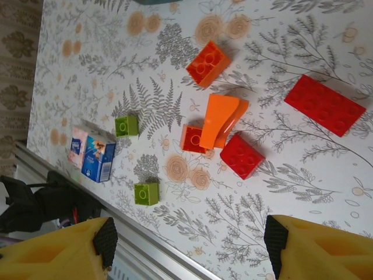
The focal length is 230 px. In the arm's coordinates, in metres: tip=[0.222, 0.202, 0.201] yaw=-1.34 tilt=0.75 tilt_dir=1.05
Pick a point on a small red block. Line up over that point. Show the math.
Small red block: pixel (242, 156)
Going straight down, the gripper lands at: (286, 177)
Error right in the picture ≈ -0.043 m
Error up in the picture ≈ 0.023 m
Picture right, in the arm's axes = (cos(yaw), sin(yaw)) = (cos(-1.34), sin(-1.34)) = (0.229, -0.973)
Picture up, in the arm's axes = (-sin(yaw), cos(yaw)) = (0.973, 0.229)
Move = error right × picture right + error up × picture up = -0.043 × (0.229, -0.973) + 0.023 × (0.973, 0.229) = (0.013, 0.047) m
Target = tip + move = (0.222, 0.202) + (0.013, 0.047) = (0.235, 0.249) m
Distance to move = √(0.013² + 0.047²) = 0.049 m
Lined up to begin with (within 0.02 m)? 0.049 ≥ 0.02, so no
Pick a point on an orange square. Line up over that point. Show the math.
Orange square: pixel (207, 63)
Going straight down, the gripper lands at: (286, 177)
Error right in the picture ≈ -0.082 m
Error up in the picture ≈ 0.139 m
Picture right, in the arm's axes = (cos(yaw), sin(yaw)) = (cos(-1.34), sin(-1.34)) = (0.229, -0.973)
Picture up, in the arm's axes = (-sin(yaw), cos(yaw)) = (0.973, 0.229)
Move = error right × picture right + error up × picture up = -0.082 × (0.229, -0.973) + 0.139 × (0.973, 0.229) = (0.116, 0.112) m
Target = tip + move = (0.222, 0.202) + (0.116, 0.112) = (0.338, 0.314) m
Distance to move = √(0.116² + 0.112²) = 0.161 m
Lined up to begin with (within 0.02 m)? 0.161 ≥ 0.02, so no
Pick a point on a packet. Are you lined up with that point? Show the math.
Packet: pixel (93, 155)
Going straight down, the gripper lands at: (286, 177)
Error right in the picture ≈ -0.310 m
Error up in the picture ≈ 0.026 m
Picture right, in the arm's axes = (cos(yaw), sin(yaw)) = (cos(-1.34), sin(-1.34)) = (0.229, -0.973)
Picture up, in the arm's axes = (-sin(yaw), cos(yaw)) = (0.973, 0.229)
Move = error right × picture right + error up × picture up = -0.310 × (0.229, -0.973) + 0.026 × (0.973, 0.229) = (-0.046, 0.308) m
Target = tip + move = (0.222, 0.202) + (-0.046, 0.308) = (0.176, 0.510) m
Distance to move = √((-0.046)² + 0.308²) = 0.311 m
Lined up (within 0.02 m)? 0.311 ≥ 0.02, so no
